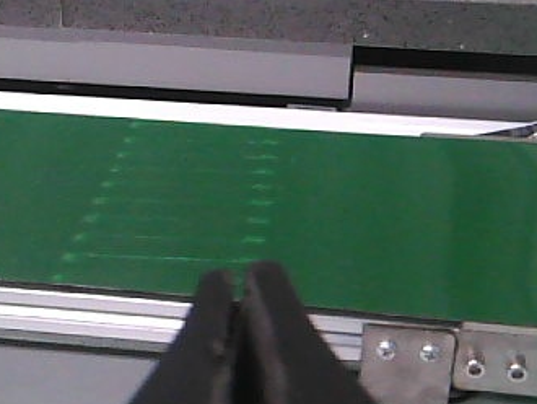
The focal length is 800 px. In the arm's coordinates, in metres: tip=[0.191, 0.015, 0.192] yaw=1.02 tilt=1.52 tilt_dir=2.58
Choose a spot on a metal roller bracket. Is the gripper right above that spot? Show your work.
Metal roller bracket: pixel (524, 362)
Spot straight below the gripper: below the picture
Error right in the picture ≈ 0.105 m
Error up in the picture ≈ 0.137 m
Picture right, in the arm's axes = (cos(yaw), sin(yaw)) = (cos(1.02), sin(1.02)) = (0.523, 0.852)
Picture up, in the arm's axes = (-sin(yaw), cos(yaw)) = (-0.852, 0.523)
Move = error right · picture right + error up · picture up = 0.105 · (0.523, 0.852) + 0.137 · (-0.852, 0.523) = (-0.062, 0.161) m
New position = tip + move = (0.191, 0.015) + (-0.062, 0.161) = (0.129, 0.176) m
Length of the move = √((-0.062)² + 0.161²) = 0.173 m
Lined up (within 0.02 m)? 0.173 ≥ 0.02, so no
